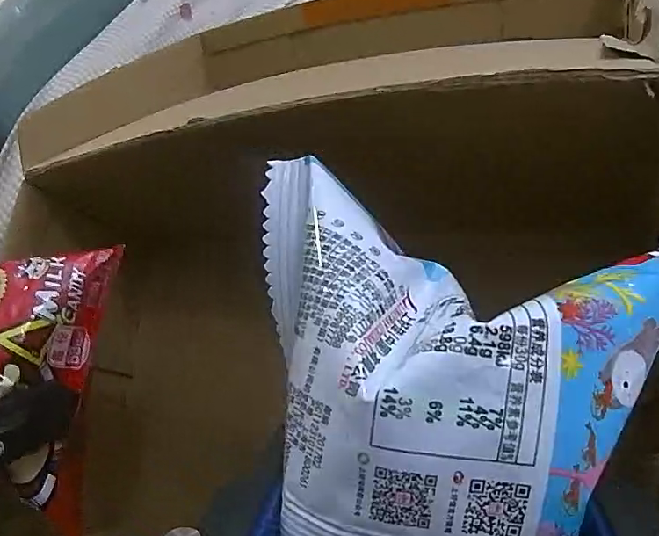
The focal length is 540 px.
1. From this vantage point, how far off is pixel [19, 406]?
Maybe 15.1 centimetres.
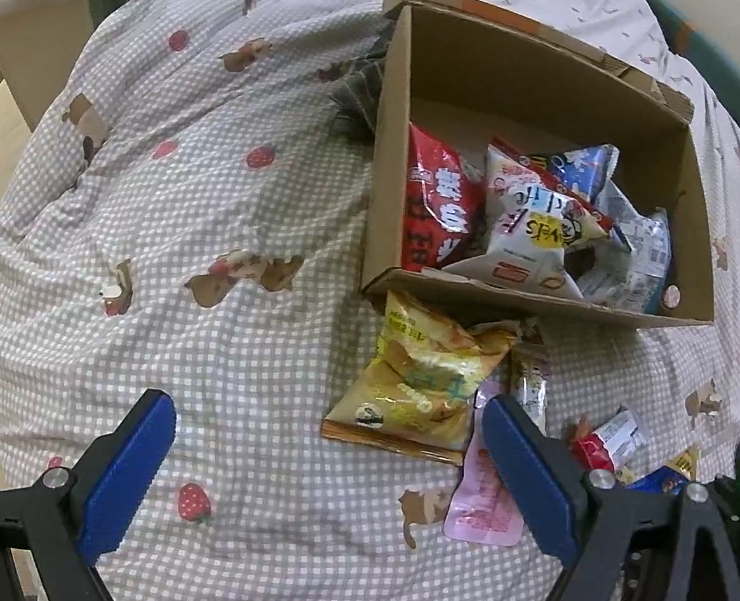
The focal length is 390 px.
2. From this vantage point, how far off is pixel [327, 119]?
Maybe 32.4 centimetres.
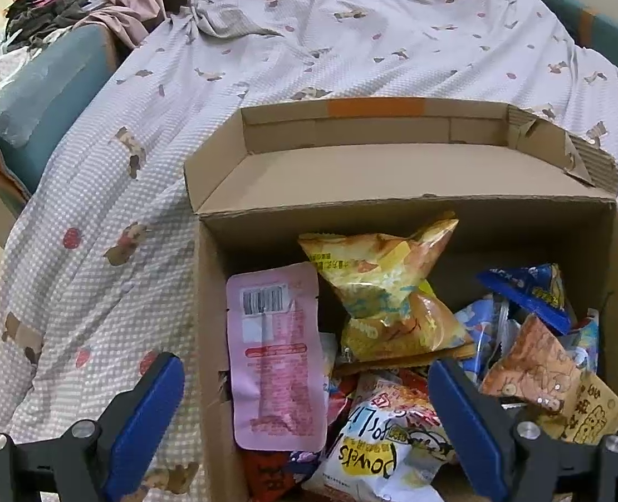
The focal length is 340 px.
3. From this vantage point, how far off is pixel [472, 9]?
Maybe 75.8 centimetres.
